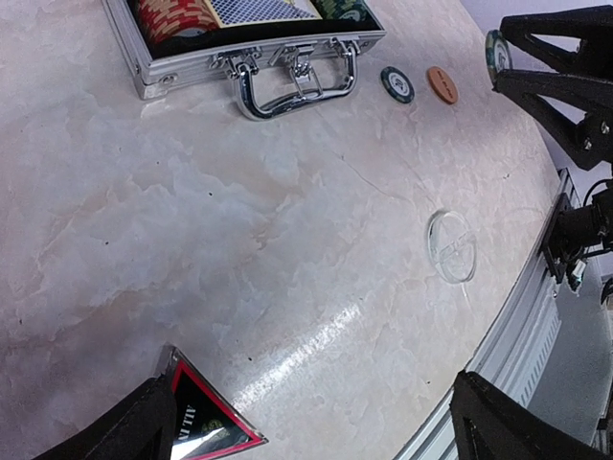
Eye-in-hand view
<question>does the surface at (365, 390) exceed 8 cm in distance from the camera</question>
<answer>yes</answer>
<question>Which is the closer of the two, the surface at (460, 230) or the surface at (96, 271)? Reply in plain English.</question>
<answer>The surface at (96, 271), I think.</answer>
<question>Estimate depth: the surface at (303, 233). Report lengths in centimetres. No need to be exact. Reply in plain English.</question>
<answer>Estimated at 20 cm.</answer>
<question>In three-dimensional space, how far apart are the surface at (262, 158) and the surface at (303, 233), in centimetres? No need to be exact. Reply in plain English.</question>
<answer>They're about 5 cm apart.</answer>
